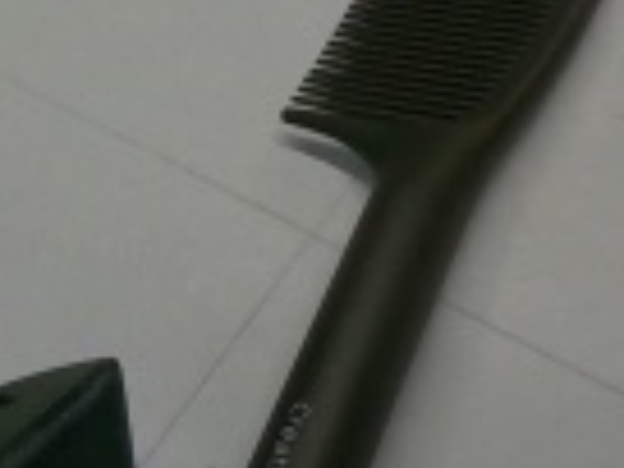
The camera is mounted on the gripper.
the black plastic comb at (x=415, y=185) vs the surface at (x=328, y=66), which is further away the surface at (x=328, y=66)
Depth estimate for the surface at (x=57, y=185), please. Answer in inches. 8.9 inches
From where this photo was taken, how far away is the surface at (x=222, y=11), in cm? 24.0 centimetres
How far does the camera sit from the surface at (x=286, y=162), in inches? 8.5 inches
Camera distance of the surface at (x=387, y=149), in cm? 19.8 centimetres
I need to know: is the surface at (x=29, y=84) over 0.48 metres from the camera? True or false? false
